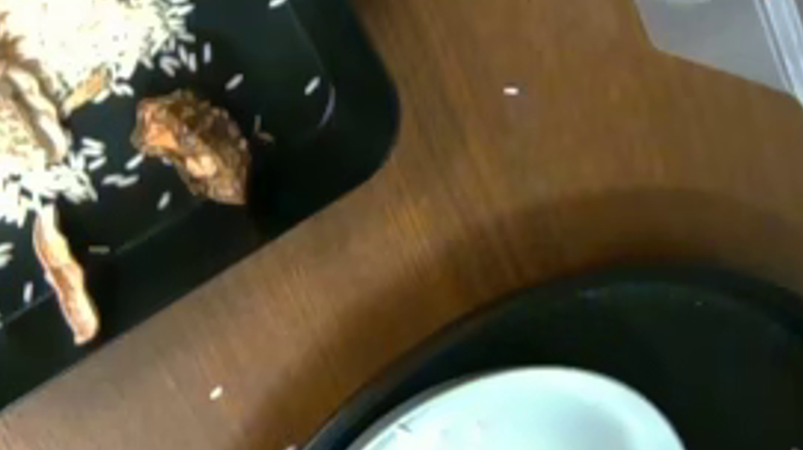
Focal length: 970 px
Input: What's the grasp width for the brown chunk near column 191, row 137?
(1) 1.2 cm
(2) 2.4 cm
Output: 2
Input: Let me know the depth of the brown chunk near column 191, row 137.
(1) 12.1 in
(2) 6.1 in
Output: 1
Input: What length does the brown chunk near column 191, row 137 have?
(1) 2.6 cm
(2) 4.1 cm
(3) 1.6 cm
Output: 2
